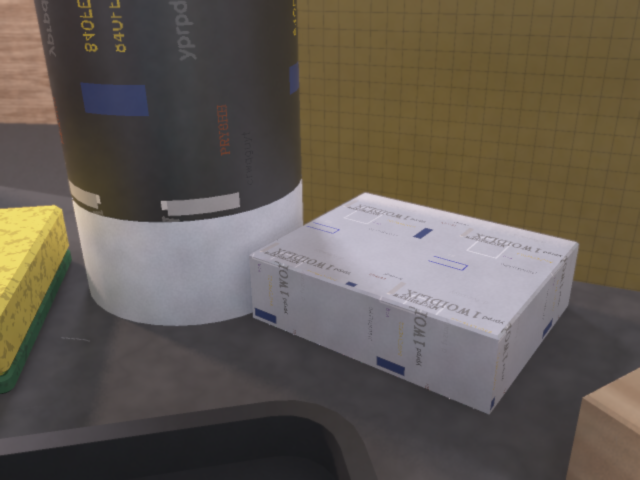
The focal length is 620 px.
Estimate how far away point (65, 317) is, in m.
0.23
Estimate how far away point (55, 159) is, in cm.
305.0
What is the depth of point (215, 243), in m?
0.21
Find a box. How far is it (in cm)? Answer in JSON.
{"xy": [417, 293], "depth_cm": 18.6}
